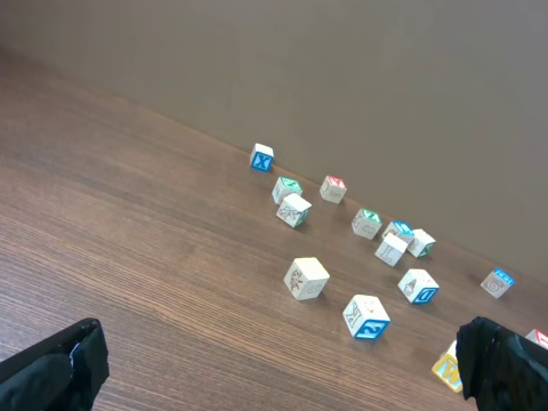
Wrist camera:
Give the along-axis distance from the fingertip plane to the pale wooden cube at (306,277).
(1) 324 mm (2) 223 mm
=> (2)
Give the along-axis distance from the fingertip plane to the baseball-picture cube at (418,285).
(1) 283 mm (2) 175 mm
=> (1)
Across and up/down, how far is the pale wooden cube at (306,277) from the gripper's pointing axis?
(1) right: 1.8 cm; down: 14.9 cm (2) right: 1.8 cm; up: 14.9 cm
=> (1)
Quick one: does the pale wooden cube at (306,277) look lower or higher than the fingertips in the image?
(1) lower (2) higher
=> (2)
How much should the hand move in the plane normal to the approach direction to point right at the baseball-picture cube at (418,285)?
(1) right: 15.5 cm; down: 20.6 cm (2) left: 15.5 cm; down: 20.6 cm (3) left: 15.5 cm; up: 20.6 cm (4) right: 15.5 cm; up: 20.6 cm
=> (1)
